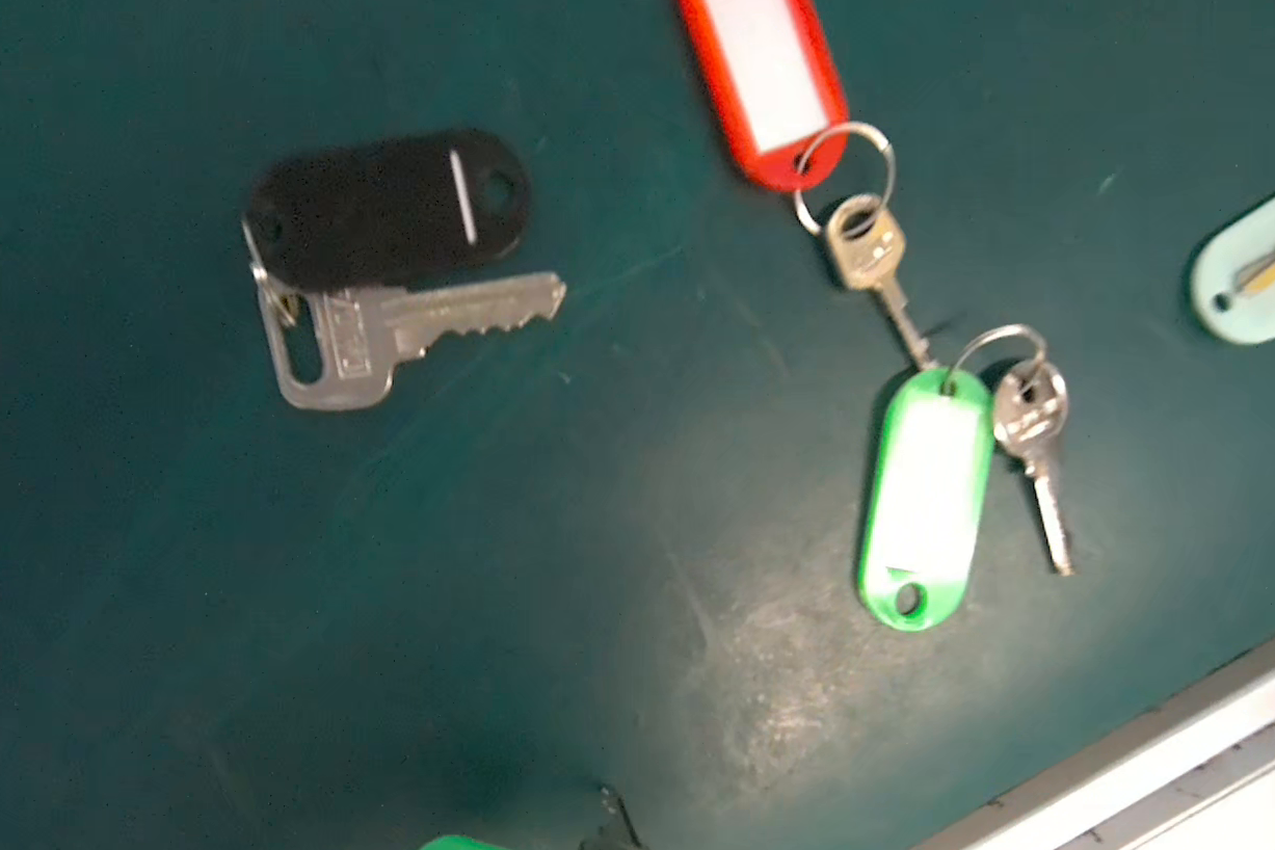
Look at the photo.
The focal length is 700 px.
narrower than 0.42 inches, the green tag seen at [937, 439]? Answer yes or no.
no

